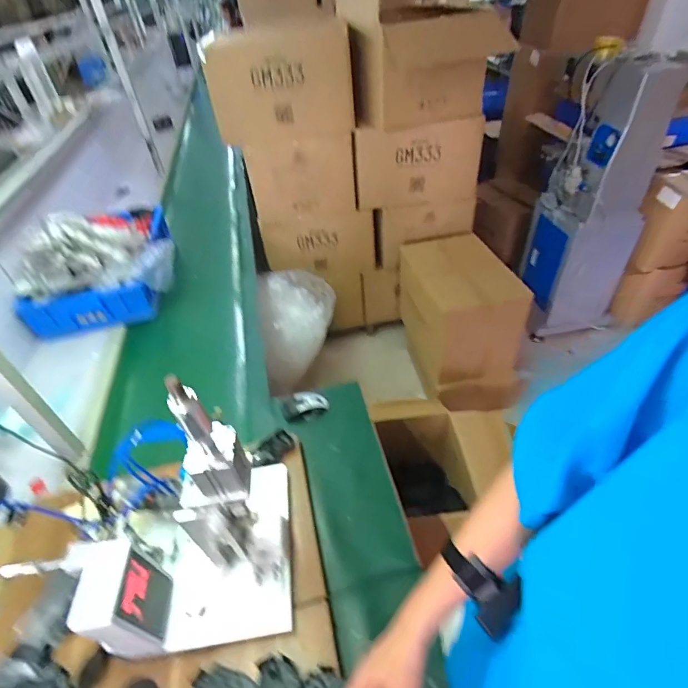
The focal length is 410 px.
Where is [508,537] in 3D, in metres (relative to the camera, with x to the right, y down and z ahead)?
(0.180, 0.212, 0.452)

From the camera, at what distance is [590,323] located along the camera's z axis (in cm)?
243.3

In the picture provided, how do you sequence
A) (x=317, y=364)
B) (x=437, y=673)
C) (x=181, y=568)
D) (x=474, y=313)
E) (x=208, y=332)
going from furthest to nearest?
(x=317, y=364) > (x=208, y=332) > (x=474, y=313) > (x=181, y=568) > (x=437, y=673)

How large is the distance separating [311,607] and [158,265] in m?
1.120

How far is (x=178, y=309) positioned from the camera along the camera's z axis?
200.6 centimetres

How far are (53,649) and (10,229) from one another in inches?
47.81

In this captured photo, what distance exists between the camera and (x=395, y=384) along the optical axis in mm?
2287

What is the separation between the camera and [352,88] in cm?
150.8

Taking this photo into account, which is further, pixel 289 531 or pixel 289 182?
pixel 289 182

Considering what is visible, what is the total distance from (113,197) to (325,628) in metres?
2.316

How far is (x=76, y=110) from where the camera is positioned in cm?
217.2

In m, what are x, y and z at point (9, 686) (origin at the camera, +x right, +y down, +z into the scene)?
(-0.530, 0.542, 0.653)

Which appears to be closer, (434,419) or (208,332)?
(434,419)

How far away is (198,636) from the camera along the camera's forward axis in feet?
2.229

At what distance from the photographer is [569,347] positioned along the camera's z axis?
7.210 ft

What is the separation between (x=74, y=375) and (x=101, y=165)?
1319 millimetres

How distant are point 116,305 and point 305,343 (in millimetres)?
709

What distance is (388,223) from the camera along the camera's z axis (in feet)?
6.105

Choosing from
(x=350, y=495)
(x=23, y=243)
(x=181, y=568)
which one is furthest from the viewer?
(x=23, y=243)

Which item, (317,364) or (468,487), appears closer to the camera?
(468,487)

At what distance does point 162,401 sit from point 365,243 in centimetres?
117.1

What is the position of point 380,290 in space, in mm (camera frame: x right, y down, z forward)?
(190, -280, 2152)

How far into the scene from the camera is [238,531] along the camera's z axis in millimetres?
701
